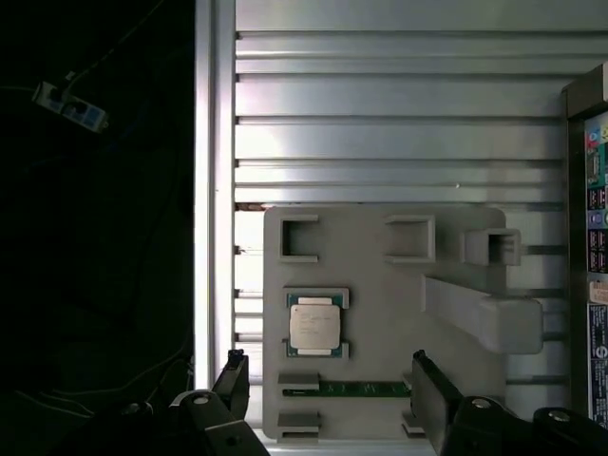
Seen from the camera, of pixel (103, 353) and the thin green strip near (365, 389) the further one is pixel (103, 353).
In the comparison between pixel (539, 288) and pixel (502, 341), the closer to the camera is pixel (502, 341).
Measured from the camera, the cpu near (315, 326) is 32.2 cm away.
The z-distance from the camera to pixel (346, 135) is 34.5 cm.
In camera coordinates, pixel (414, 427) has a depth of 31.4 cm.
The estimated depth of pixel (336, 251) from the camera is 33.7 cm.
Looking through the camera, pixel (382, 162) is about 34.4 cm away.
